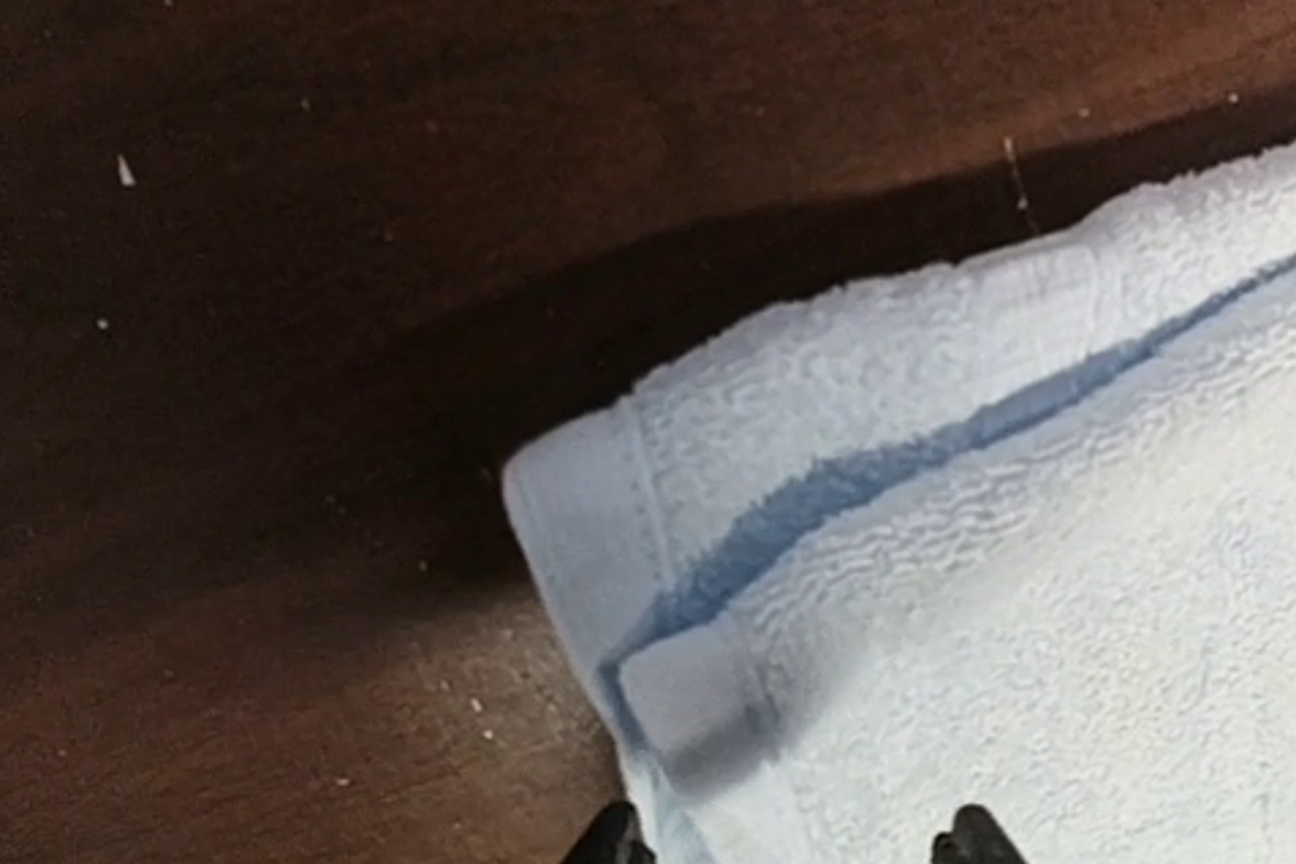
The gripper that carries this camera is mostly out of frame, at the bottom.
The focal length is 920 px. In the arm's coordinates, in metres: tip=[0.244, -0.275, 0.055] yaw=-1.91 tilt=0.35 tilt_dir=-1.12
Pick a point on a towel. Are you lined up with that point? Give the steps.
Towel: at (1180, 531)
Spot straight below the gripper: (745, 734)
Gap right in the picture ≈ 0.074 m
Gap up in the picture ≈ 0.020 m
Picture right, in the arm's axes = (cos(yaw), sin(yaw)) = (cos(-1.91), sin(-1.91)) = (-0.333, -0.943)
Picture up, in the arm's axes = (-sin(yaw), cos(yaw)) = (0.943, -0.333)
Move = gap right × picture right + gap up × picture up = 0.074 × (-0.333, -0.943) + 0.020 × (0.943, -0.333) = (-0.006, -0.076) m
New position = tip + move = (0.244, -0.275) + (-0.006, -0.076) = (0.238, -0.351) m
Distance to move = √((-0.006)² + (-0.076)²) = 0.076 m
Lined up (within 0.02 m)? 0.076 ≥ 0.02, so no
